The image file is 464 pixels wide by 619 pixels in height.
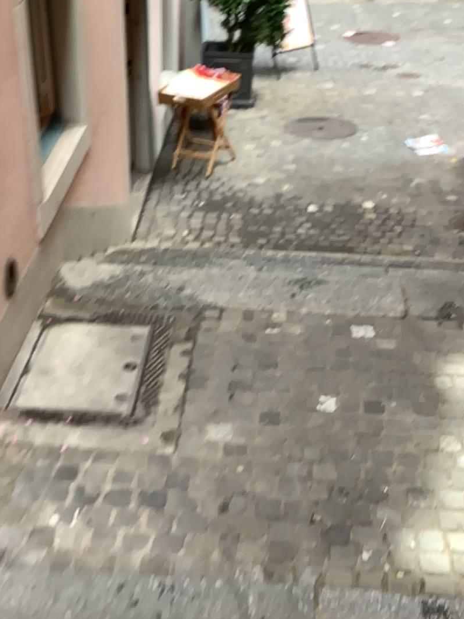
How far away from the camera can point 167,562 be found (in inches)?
118

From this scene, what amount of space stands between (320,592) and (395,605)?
225 mm

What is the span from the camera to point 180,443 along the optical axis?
3.57m

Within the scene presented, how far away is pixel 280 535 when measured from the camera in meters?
3.15

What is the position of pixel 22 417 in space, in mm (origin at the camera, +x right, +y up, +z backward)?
(-811, -418, -3663)

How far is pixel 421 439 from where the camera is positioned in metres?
3.61

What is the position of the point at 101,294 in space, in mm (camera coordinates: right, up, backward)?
(-628, 70, -4530)

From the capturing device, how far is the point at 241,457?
3.52m

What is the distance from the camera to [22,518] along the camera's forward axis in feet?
10.4

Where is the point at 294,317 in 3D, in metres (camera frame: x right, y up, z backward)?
(0.29, -0.03, -4.40)

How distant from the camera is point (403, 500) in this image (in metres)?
3.31

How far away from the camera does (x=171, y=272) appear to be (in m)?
4.75

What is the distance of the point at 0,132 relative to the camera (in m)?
3.61
